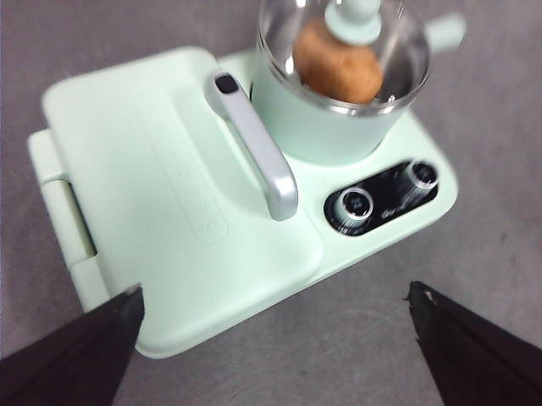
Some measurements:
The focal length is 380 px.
### How wide does the hand have to open to take the knob at 354,205? Answer in inches.
1.5 inches.

### Is the shiny steel handle at 226,97 or the lid at 392,31 the nearer one?
The shiny steel handle.

